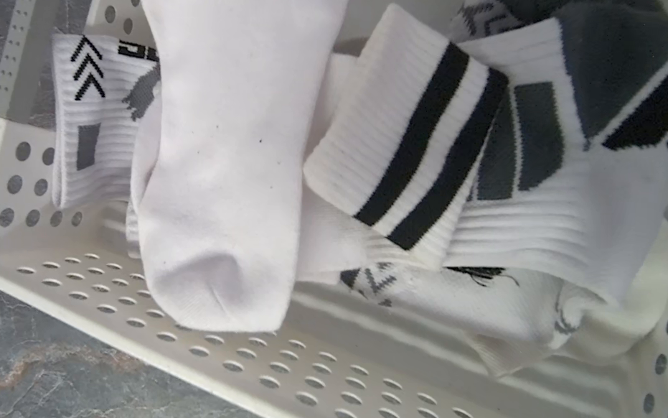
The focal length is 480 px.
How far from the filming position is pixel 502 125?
7.53 inches

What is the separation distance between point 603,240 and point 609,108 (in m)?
0.04

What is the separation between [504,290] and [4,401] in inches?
11.17

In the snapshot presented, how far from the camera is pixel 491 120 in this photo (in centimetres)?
18.4

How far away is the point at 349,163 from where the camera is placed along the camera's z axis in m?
0.17

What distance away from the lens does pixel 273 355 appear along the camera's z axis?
0.21 meters

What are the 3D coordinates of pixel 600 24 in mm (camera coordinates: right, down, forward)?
(89, -59, 182)

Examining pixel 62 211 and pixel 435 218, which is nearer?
pixel 435 218

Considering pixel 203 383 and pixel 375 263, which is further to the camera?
pixel 375 263

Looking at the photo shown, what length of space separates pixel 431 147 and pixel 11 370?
0.888 ft

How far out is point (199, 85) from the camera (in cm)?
18.6

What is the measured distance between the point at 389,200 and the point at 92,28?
0.16m

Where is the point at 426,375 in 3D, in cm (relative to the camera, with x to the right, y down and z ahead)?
(4.0, 7.0, 23.5)

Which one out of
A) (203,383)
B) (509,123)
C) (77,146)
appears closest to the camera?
(203,383)

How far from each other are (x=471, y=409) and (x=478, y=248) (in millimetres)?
72

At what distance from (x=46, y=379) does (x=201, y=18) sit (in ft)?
0.72

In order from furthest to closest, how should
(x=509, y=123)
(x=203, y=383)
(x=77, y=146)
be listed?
(x=77, y=146), (x=509, y=123), (x=203, y=383)

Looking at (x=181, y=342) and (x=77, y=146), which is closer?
(x=181, y=342)

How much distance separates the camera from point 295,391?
0.18 metres

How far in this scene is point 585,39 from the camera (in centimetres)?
18.0

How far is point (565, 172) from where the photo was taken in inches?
7.26

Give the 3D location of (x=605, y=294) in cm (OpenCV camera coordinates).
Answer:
(8.1, 2.4, 16.7)

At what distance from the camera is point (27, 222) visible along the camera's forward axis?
21.2 cm
